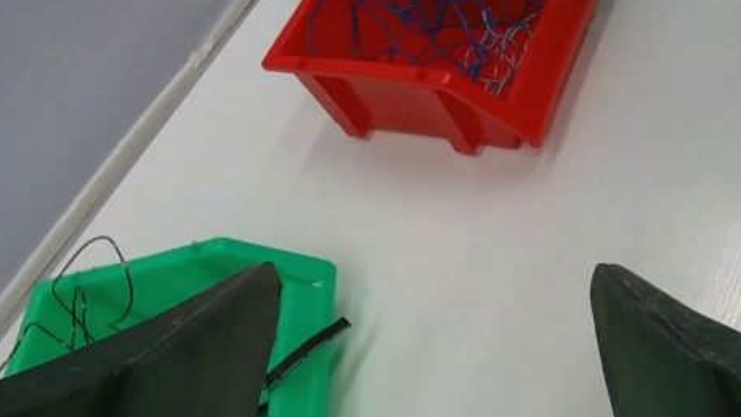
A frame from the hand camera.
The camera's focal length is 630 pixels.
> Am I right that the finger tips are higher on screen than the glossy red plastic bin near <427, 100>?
No.
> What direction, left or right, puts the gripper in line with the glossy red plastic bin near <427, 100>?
Should be left.
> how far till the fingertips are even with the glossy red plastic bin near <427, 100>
About 0.200 meters, forward only.
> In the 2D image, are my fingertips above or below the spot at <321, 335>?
The fingertips appear above the spot at <321, 335> in the 2D image.
